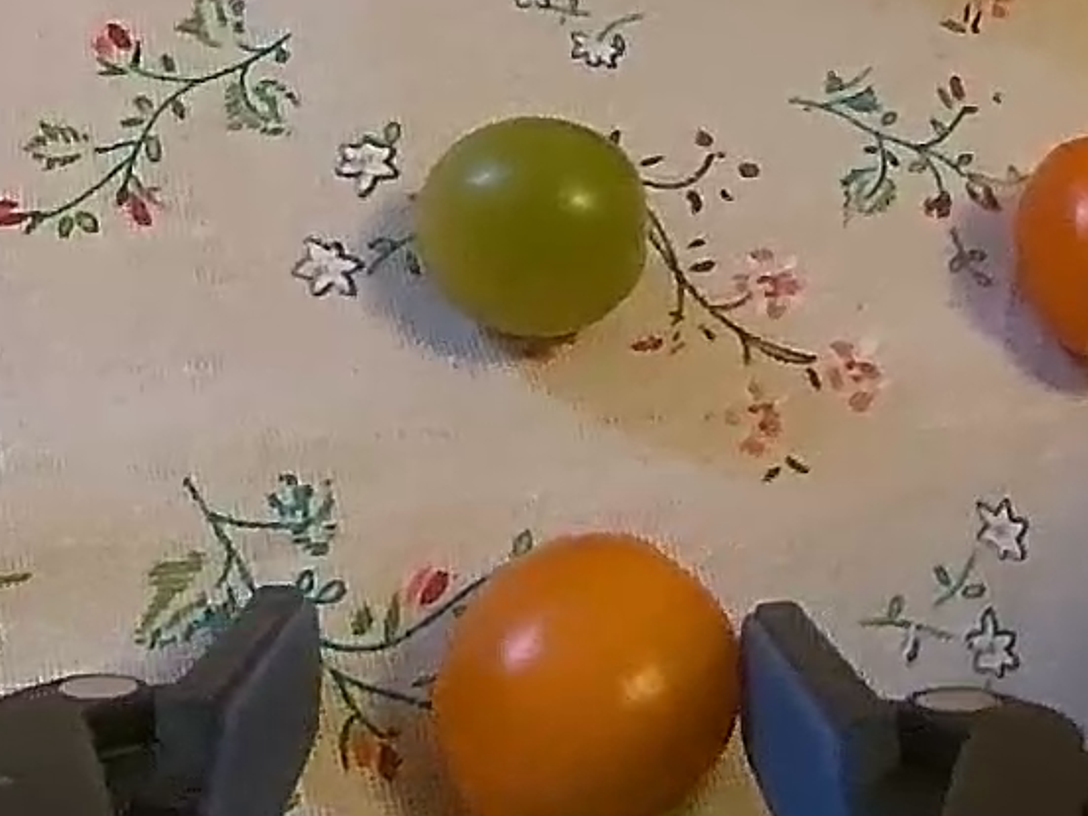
**Question:** Is the green tomato @ (x=533, y=223) narrower than a width of 6 cm?
[1] Yes
[2] No
**Answer:** [1] Yes

**Question:** Going by the picture alone, is the green tomato @ (x=533, y=223) up or down from the orange tomato @ (x=582, y=686)? Select one.
[1] down
[2] up
**Answer:** [2] up

